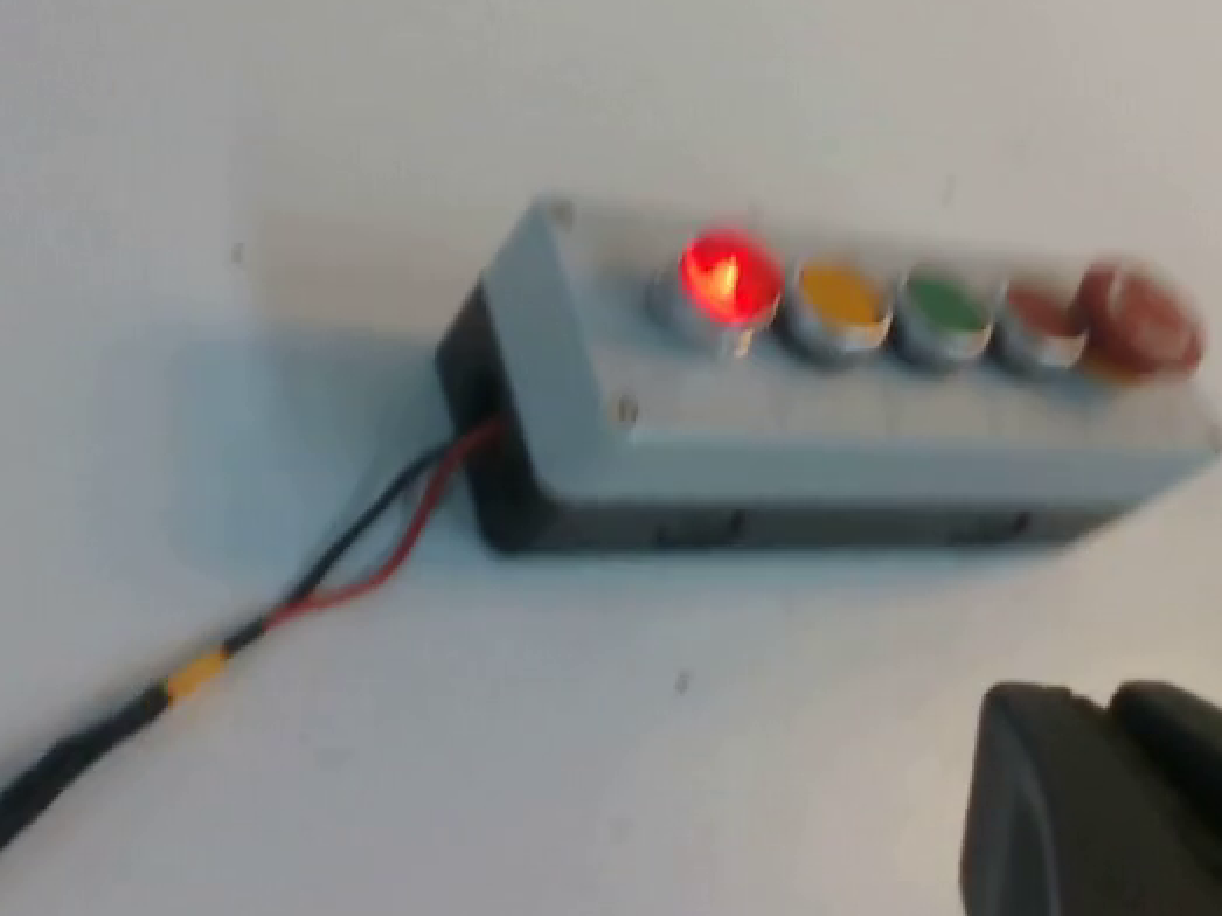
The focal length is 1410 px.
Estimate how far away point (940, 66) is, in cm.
52.8
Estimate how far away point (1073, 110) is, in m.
0.548
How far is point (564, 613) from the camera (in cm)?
34.2
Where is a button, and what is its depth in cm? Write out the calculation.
Location: (832, 318)
Opposite edges: (788, 296), (887, 333)
Size in pixels = sqrt((887 - 788)^2 + (333 - 296)^2) = 106 px
True size ≈ 2.6 cm
Distance from the camera = focal length * true size / size in pixels = 1410 * 2.6 / 106 = 34.6 cm
